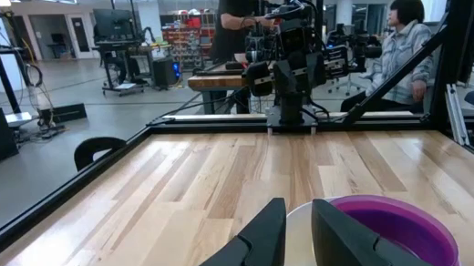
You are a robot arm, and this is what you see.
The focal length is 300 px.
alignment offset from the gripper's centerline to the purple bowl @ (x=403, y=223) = right 122 mm; down 102 mm
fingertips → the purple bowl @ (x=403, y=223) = 230 mm
